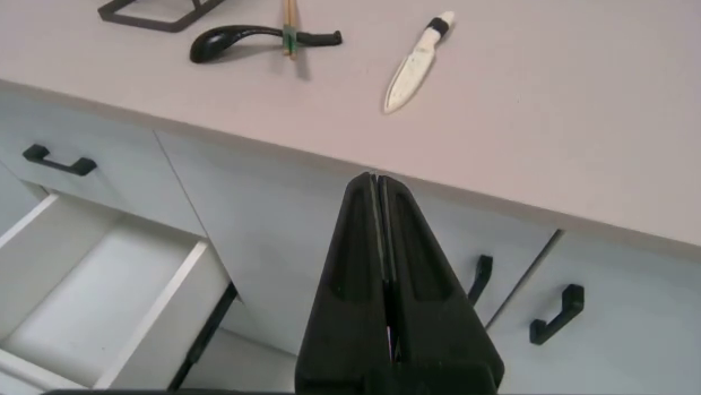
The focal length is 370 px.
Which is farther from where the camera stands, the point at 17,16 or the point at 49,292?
the point at 49,292

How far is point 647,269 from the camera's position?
0.973ft

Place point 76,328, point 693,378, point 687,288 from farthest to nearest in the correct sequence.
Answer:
point 76,328 → point 693,378 → point 687,288

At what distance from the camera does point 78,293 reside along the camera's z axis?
0.65 meters

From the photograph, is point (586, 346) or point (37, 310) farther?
point (37, 310)

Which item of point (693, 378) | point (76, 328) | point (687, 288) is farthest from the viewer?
point (76, 328)

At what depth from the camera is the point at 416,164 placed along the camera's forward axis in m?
0.31

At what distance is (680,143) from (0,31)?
74.5 cm

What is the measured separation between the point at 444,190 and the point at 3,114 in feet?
1.76

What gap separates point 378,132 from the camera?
0.34m

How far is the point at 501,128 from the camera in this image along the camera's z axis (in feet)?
1.08

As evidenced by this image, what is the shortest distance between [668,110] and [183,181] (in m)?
0.50

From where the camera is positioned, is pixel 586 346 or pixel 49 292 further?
pixel 49 292

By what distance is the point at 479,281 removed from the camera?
14.10 inches

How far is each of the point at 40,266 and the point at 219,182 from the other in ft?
1.54

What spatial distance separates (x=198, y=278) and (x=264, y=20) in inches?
15.72

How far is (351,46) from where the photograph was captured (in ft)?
1.40

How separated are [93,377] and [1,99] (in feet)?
1.41

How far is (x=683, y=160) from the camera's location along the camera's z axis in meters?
0.30

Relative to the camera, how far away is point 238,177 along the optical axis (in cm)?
38.5

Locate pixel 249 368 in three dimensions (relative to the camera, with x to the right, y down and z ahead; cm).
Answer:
(-25.7, 43.3, 92.6)

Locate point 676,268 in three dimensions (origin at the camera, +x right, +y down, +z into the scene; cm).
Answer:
(25.6, 5.6, 28.6)

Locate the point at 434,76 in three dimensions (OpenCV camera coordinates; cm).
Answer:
(8.7, -12.6, 38.1)
